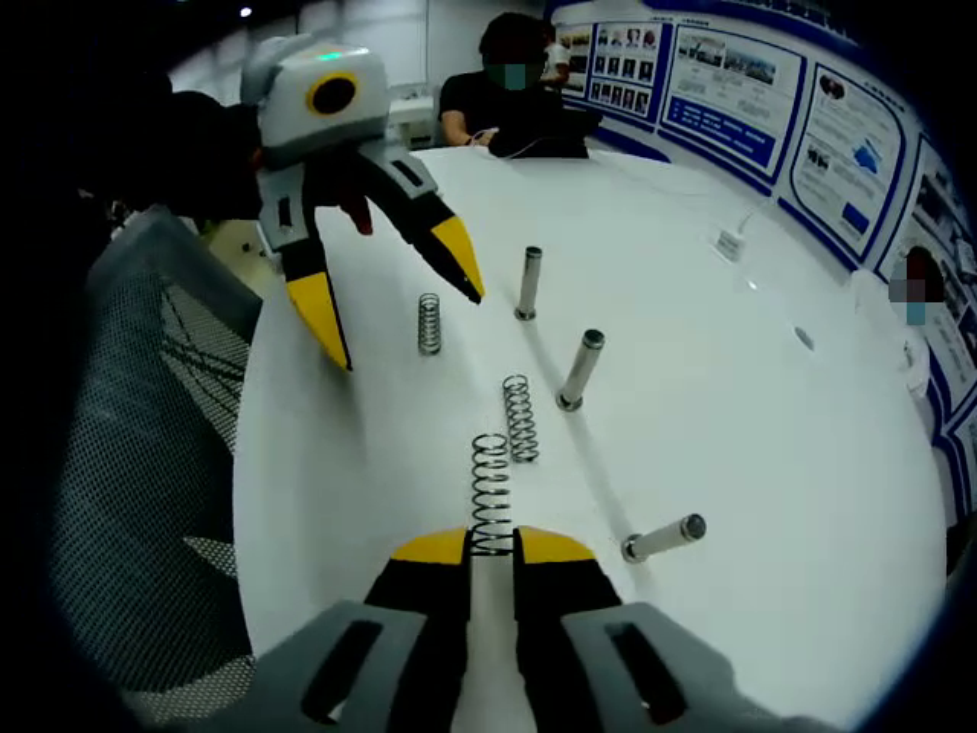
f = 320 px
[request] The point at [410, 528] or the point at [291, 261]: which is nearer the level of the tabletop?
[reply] the point at [410, 528]
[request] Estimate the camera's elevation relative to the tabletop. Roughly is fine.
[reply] 7 in
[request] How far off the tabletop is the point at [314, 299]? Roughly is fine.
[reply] 3 in
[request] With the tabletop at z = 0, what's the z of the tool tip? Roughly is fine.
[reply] 1 in
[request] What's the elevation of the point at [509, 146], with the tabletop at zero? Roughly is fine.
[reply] 1 in
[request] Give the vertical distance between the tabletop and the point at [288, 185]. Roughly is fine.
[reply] 5 in
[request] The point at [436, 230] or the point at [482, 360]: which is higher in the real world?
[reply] the point at [436, 230]
